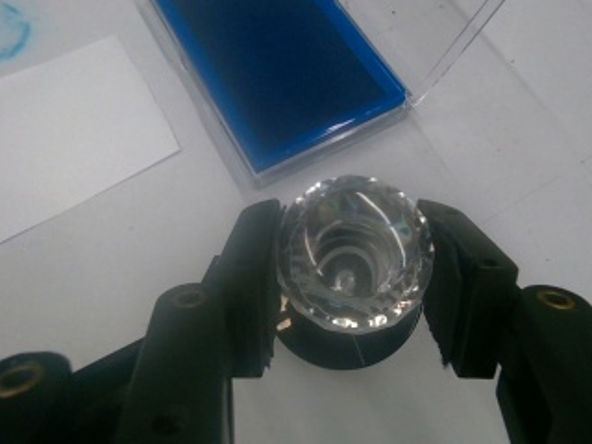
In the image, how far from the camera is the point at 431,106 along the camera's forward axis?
20.9cm

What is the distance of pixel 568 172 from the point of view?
19.7 centimetres

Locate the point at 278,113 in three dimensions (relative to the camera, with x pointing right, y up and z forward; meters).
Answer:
(-0.008, 0.051, 0.188)

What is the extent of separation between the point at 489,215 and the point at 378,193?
0.400ft

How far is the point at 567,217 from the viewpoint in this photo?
18.9 cm

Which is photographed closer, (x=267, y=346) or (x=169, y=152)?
(x=267, y=346)

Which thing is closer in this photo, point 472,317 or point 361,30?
point 472,317

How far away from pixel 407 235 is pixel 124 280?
132mm

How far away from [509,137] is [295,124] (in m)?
0.113

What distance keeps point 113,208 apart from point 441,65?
0.184 m

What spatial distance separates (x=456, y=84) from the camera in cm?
21.5

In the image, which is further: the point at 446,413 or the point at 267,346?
the point at 446,413

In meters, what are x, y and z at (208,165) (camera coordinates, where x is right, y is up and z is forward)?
(-0.042, 0.027, 0.194)

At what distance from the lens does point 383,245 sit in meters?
0.091

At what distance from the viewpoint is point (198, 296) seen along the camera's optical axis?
73 mm

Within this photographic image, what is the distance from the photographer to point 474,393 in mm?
160

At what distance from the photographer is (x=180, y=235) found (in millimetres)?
182
